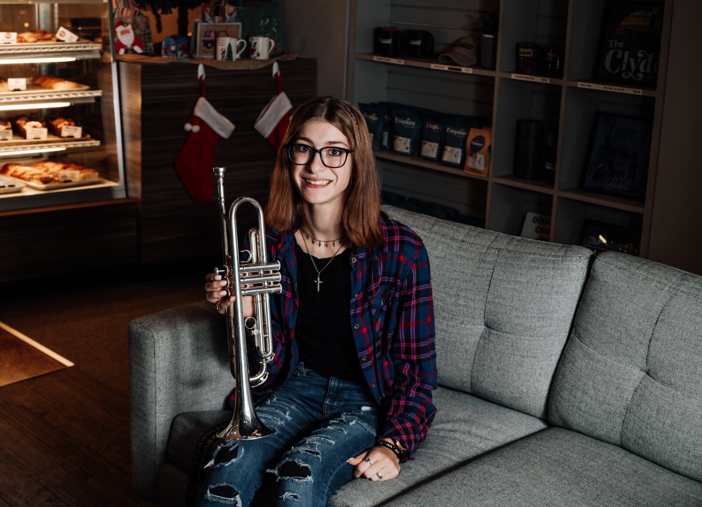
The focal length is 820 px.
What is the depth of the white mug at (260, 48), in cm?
473.0
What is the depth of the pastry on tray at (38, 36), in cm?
409.8
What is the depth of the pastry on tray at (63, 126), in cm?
434.0
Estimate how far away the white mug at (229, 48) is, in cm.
462.5
